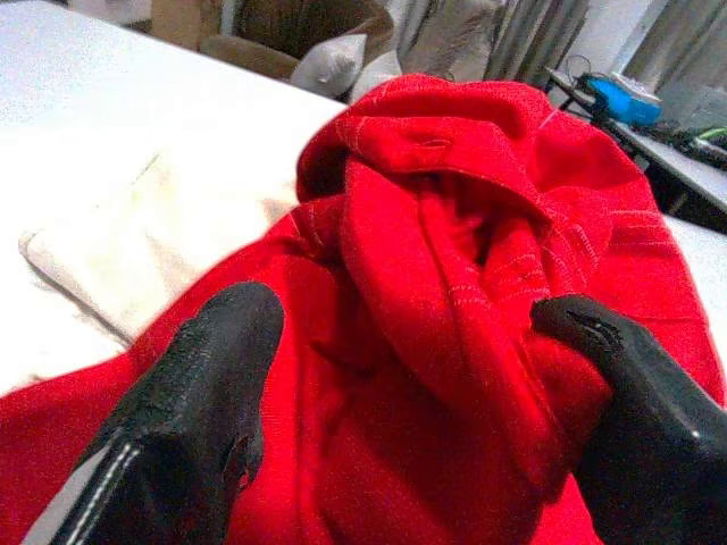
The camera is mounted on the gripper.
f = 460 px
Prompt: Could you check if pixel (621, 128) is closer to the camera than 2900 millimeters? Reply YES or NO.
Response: YES

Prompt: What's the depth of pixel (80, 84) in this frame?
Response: I'd estimate 451 millimeters.

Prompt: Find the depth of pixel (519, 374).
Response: Looks like 81 millimeters.

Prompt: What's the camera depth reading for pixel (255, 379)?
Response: About 83 millimeters.

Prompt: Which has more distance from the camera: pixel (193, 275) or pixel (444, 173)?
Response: That's pixel (193, 275).

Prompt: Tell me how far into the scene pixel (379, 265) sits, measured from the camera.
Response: That's 125 millimeters.

